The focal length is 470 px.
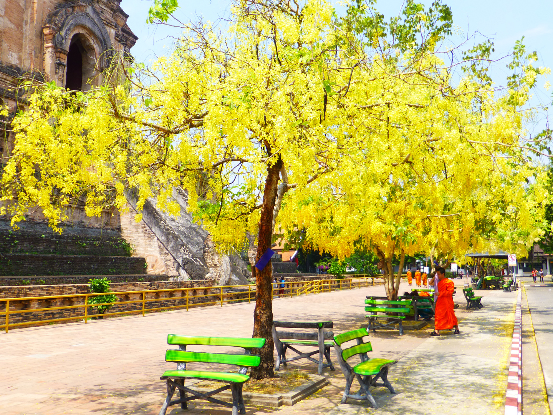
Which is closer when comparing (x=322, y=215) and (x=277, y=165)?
(x=277, y=165)

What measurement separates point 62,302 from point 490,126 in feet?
41.1

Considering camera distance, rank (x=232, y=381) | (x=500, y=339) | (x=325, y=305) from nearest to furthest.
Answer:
(x=232, y=381)
(x=500, y=339)
(x=325, y=305)

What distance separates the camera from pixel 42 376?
7.17 meters

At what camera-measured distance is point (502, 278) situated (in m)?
36.0

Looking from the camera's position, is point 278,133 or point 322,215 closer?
point 278,133

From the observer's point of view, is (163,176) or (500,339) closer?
(163,176)

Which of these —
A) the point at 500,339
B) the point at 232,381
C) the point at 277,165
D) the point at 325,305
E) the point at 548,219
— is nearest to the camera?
the point at 232,381

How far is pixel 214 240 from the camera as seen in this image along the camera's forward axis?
942 cm

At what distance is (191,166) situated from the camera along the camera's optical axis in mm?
7781

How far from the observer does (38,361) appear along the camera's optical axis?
8.28 meters

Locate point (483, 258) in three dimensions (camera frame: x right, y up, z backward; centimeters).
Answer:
(1506, -373, -3441)

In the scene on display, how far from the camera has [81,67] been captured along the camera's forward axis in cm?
2903

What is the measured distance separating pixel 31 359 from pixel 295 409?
5.38 metres

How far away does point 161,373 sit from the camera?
298 inches

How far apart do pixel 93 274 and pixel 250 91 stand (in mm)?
15291

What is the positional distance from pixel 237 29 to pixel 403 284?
133 ft

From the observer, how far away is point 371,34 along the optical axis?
931 cm

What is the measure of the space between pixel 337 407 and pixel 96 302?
11.1 m

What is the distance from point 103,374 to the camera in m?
7.45

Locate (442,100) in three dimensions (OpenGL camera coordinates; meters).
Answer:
(3.36, 2.16, -9.59)

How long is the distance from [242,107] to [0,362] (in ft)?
20.6

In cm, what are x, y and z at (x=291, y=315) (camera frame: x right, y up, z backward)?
(52, -372, -1630)
